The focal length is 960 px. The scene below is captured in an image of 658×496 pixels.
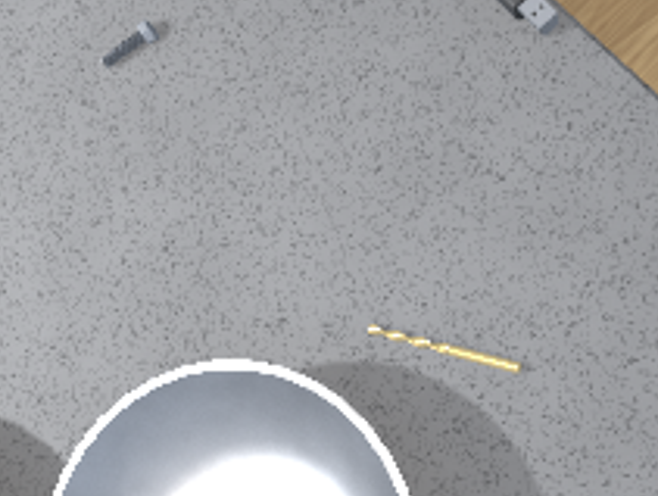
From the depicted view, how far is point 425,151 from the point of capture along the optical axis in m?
0.35

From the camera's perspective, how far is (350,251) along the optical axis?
35.6cm

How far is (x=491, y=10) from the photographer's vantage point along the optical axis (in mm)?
358

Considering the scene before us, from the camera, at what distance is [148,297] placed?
387 millimetres

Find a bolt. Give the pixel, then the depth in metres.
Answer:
(132, 45), 0.413 metres

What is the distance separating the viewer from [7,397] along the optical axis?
0.40 meters

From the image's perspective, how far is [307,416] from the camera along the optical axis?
0.33 metres

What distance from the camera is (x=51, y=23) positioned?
1.444ft

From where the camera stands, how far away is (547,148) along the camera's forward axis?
33.6 cm
